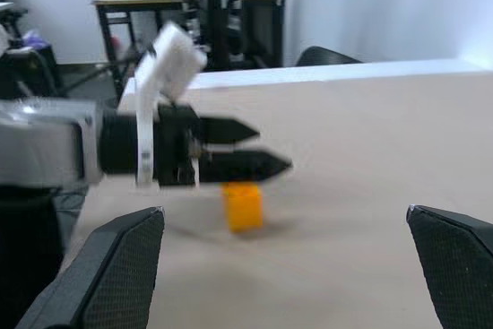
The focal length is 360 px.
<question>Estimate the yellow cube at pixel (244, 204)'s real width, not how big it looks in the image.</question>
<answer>About 3.2 cm, judging by the image.</answer>
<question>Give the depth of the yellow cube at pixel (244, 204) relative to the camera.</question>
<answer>Approximately 30.6 cm.</answer>
